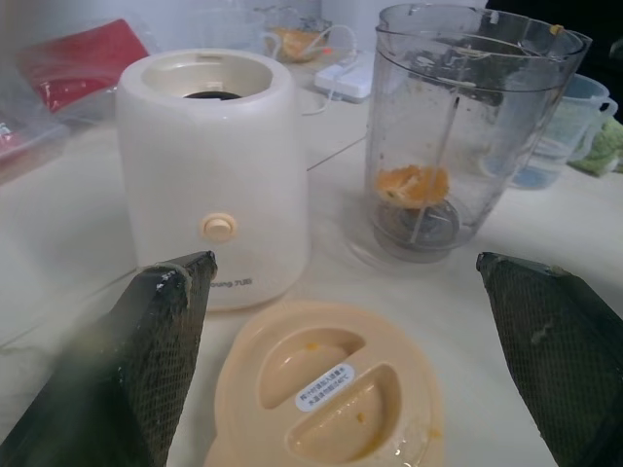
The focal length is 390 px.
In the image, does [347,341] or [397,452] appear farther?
[347,341]

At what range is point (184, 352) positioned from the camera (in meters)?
0.077

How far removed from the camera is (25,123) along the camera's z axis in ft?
1.317

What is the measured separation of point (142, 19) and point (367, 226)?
0.474 m

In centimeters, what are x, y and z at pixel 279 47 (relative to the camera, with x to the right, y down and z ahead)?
(-5.0, -32.8, 67.0)

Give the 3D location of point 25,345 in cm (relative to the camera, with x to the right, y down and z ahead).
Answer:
(-18.4, 7.4, 24.6)

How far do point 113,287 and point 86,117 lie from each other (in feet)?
0.856

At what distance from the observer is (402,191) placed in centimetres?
27.9

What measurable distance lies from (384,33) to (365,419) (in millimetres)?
221

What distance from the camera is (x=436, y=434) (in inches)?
7.86

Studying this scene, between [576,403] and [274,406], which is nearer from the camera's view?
[576,403]

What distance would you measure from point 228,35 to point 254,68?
1.128 ft

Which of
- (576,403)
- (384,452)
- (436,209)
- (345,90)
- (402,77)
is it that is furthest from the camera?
(345,90)

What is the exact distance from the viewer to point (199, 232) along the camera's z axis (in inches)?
9.05

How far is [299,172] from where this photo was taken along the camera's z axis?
0.255 meters

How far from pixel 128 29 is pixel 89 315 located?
0.386 m

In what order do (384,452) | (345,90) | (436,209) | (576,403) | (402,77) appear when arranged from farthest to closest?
1. (345,90)
2. (436,209)
3. (402,77)
4. (384,452)
5. (576,403)

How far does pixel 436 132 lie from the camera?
236mm

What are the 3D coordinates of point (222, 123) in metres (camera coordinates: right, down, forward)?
(-0.044, -0.057, 0.197)

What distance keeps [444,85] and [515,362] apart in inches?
7.00

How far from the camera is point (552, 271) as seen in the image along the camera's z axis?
0.075 m

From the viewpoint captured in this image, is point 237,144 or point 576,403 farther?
point 237,144

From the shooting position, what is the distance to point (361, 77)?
1.933 ft
